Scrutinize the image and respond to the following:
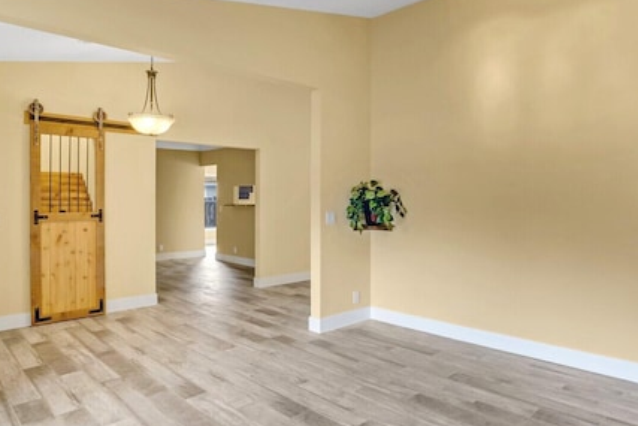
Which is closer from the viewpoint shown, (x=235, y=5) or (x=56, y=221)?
(x=235, y=5)

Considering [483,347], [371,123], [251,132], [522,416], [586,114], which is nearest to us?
[522,416]

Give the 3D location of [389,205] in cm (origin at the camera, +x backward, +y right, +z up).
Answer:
(-504, 77, 9)

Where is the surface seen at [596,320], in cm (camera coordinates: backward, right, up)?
(-375, 228, -88)

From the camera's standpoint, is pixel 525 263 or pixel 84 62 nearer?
pixel 525 263

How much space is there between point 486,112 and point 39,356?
15.7 ft

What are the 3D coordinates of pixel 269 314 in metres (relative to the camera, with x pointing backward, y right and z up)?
(-5.92, -0.60, -1.26)

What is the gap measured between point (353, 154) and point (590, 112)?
247 cm

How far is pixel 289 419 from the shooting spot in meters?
3.16

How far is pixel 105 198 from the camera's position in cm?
601

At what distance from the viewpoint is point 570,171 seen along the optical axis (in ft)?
12.7

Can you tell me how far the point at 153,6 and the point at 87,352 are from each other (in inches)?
127

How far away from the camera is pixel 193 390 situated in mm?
3646

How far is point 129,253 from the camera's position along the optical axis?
624cm

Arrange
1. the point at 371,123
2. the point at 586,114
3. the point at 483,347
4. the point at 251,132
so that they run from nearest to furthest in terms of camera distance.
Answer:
the point at 586,114
the point at 483,347
the point at 371,123
the point at 251,132

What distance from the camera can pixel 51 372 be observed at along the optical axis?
411 centimetres

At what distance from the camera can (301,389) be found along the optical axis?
11.9 ft

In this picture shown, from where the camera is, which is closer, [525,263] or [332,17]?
[525,263]

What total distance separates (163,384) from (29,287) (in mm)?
2757

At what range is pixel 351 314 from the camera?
5.35m

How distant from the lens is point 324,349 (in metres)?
4.55

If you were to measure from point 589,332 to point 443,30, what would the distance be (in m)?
3.17

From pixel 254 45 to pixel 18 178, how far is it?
3.17 m
